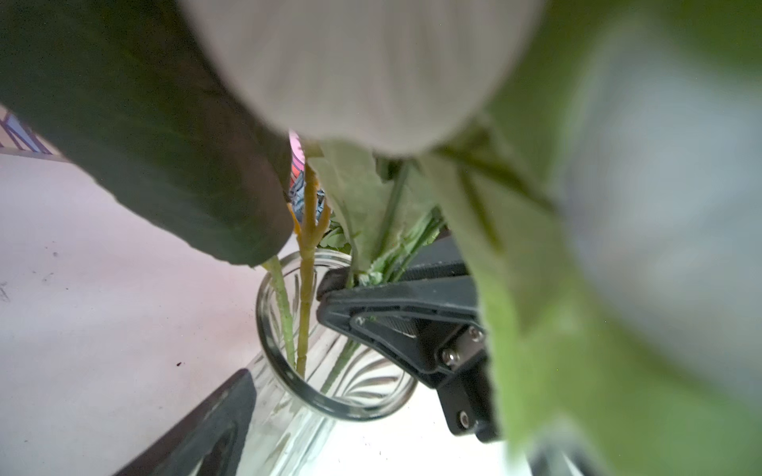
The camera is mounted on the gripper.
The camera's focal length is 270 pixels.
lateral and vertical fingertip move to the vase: Left: 4.2 inches, down: 8.1 inches.
